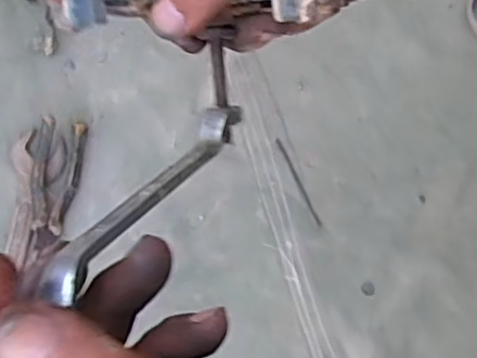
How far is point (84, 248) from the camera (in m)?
0.226
